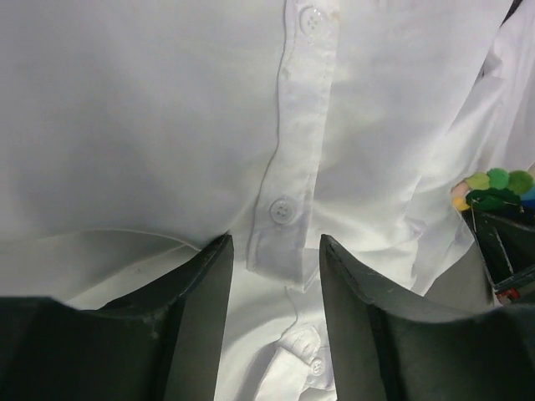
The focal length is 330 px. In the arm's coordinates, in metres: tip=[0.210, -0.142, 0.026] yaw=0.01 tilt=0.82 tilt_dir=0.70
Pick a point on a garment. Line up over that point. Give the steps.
Garment: at (168, 124)
Spot straight below the gripper: (271, 241)
Error right in the image ≈ -0.039 m
Error up in the image ≈ 0.056 m
Image right, in the arm's axes = (cos(yaw), sin(yaw)) = (cos(0.01), sin(0.01)) = (1.000, 0.010)
Image up, in the arm's axes = (-sin(yaw), cos(yaw)) = (-0.010, 1.000)
Move = error right × image right + error up × image up = -0.039 × (1.000, 0.010) + 0.056 × (-0.010, 1.000) = (-0.040, 0.056) m
Target = tip + move = (0.210, -0.142) + (-0.040, 0.056) = (0.170, -0.086) m
Distance to move = √((-0.040)² + 0.056²) = 0.069 m
Lined up to begin with (within 0.02 m)? 0.069 ≥ 0.02, so no
